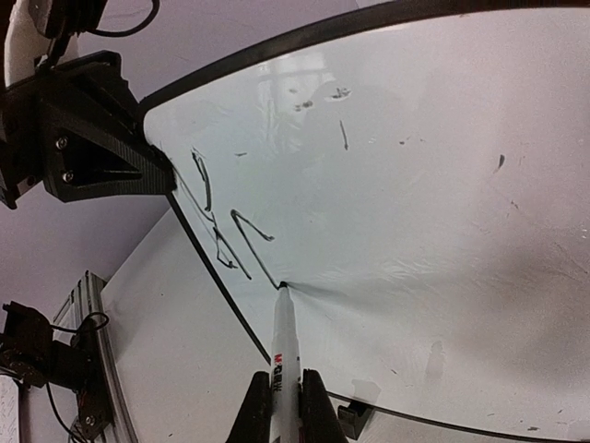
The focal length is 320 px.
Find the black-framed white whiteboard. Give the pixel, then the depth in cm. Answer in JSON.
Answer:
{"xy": [415, 185], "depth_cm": 8.4}

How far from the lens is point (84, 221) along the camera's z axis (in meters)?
0.465

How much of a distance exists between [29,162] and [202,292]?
0.862 ft

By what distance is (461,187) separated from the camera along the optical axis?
0.077 metres

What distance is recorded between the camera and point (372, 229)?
10.2 cm

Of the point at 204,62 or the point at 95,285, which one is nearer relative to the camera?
the point at 204,62

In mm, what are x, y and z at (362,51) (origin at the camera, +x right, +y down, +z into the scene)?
(18, -41, 67)

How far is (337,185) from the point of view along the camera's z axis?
3.87 inches

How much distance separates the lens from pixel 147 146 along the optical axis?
138 mm

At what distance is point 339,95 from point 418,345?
0.108m

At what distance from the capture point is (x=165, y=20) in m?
0.398

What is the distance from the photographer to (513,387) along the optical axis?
10.7cm

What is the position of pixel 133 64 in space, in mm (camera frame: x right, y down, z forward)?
(-236, -241, 403)

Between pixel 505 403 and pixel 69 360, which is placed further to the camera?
pixel 69 360

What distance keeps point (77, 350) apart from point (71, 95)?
1.293ft

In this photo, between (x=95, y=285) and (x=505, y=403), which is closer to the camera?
(x=505, y=403)

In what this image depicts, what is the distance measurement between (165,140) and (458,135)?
11.4cm

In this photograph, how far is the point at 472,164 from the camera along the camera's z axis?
71 mm

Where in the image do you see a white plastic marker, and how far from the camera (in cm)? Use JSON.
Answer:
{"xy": [283, 333], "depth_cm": 11.7}
